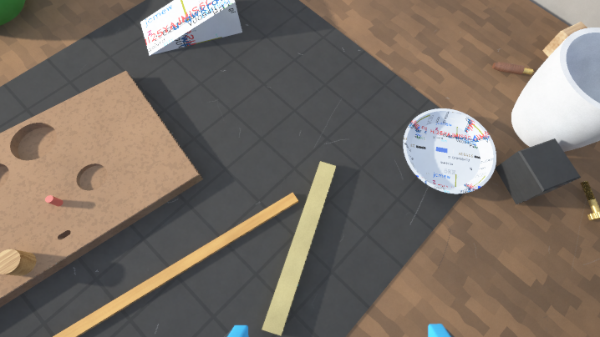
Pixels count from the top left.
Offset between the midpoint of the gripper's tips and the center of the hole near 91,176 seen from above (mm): 220 mm
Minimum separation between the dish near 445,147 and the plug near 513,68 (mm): 76 mm
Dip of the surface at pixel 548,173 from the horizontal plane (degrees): 0°
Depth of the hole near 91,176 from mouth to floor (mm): 4 mm
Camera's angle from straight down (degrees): 23°
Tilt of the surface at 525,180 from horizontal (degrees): 90°
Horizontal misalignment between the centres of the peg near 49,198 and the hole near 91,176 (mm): 29 mm
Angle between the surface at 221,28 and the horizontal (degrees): 90°
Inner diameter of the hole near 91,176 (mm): 23 mm
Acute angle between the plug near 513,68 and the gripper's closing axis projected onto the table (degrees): 9°
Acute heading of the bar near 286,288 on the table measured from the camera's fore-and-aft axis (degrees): 22°
